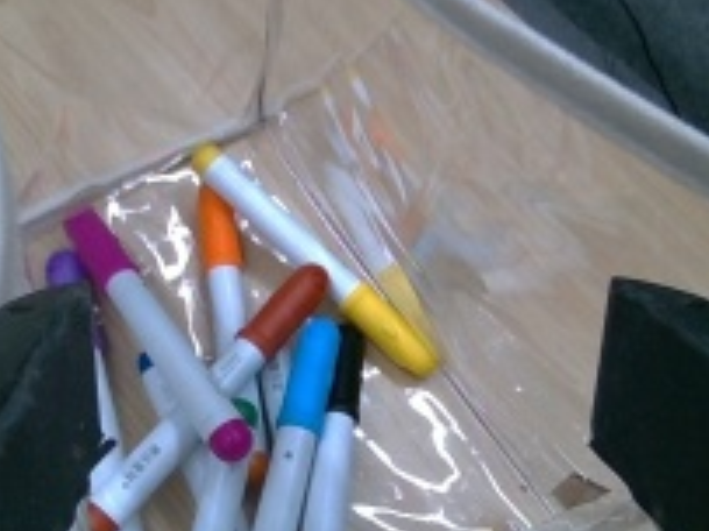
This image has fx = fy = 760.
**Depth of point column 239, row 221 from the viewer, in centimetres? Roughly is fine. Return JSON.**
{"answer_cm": 34}

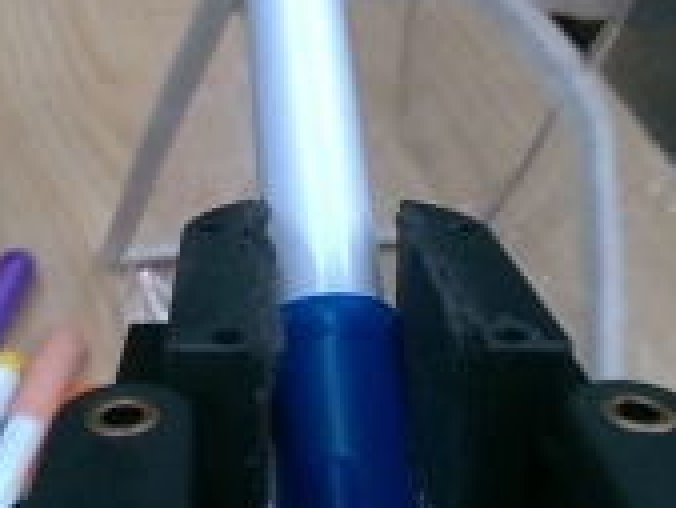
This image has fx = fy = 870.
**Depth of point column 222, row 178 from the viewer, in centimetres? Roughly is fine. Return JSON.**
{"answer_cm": 44}

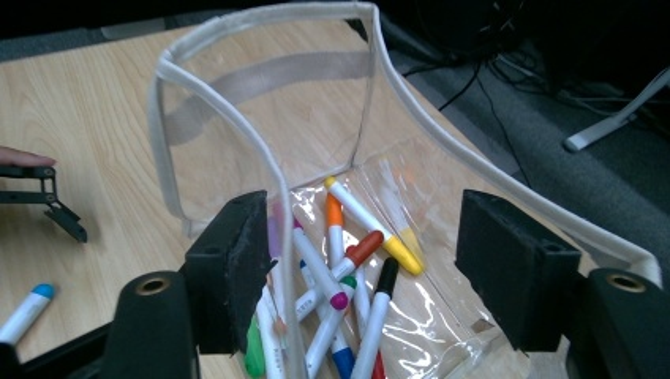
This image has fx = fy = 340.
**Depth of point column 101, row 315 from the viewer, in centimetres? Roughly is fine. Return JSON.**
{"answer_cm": 29}

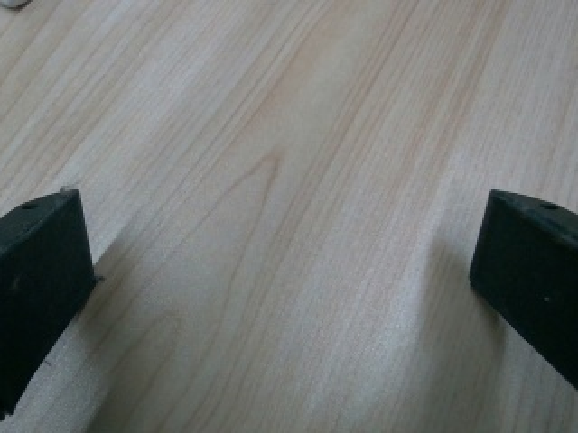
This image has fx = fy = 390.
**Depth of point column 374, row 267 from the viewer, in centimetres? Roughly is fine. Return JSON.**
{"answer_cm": 10}

